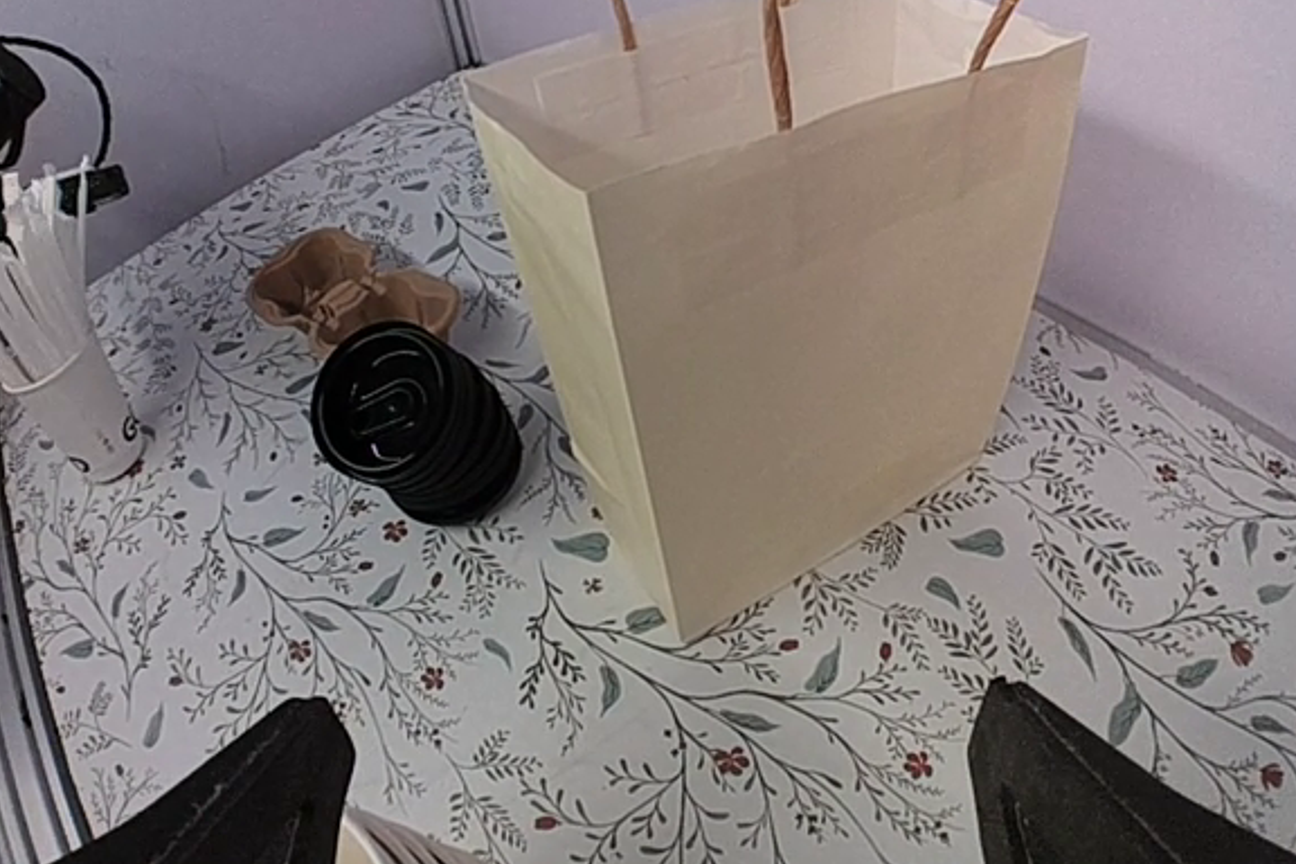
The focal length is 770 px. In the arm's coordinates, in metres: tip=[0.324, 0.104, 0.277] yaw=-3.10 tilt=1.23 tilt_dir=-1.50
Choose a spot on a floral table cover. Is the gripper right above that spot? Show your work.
Floral table cover: at (1132, 559)
Spot straight below the gripper: below the image
Offset right in the image ≈ 0.253 m
Offset up in the image ≈ 0.145 m
Image right, in the arm's axes = (cos(yaw), sin(yaw)) = (cos(-3.10), sin(-3.10)) = (-0.999, -0.042)
Image up, in the arm's axes = (-sin(yaw), cos(yaw)) = (0.042, -0.999)
Move = offset right × image right + offset up × image up = 0.253 × (-0.999, -0.042) + 0.145 × (0.042, -0.999) = (-0.247, -0.155) m
New position = tip + move = (0.324, 0.104) + (-0.247, -0.155) = (0.077, -0.051) m
Length of the move = √((-0.247)² + (-0.155)²) = 0.292 m
Lined up (within 0.02 m)? 0.292 ≥ 0.02, so no
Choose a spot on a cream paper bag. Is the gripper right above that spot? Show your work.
Cream paper bag: at (779, 217)
Spot straight below the gripper: below the image
Offset right in the image ≈ 0.039 m
Offset up in the image ≈ 0.156 m
Image right, in the arm's axes = (cos(yaw), sin(yaw)) = (cos(-3.10), sin(-3.10)) = (-0.999, -0.042)
Image up, in the arm's axes = (-sin(yaw), cos(yaw)) = (0.042, -0.999)
Move = offset right × image right + offset up × image up = 0.039 × (-0.999, -0.042) + 0.156 × (0.042, -0.999) = (-0.032, -0.157) m
New position = tip + move = (0.324, 0.104) + (-0.032, -0.157) = (0.292, -0.053) m
Length of the move = √((-0.032)² + (-0.157)²) = 0.160 m
Lined up (within 0.02 m)? 0.160 ≥ 0.02, so no
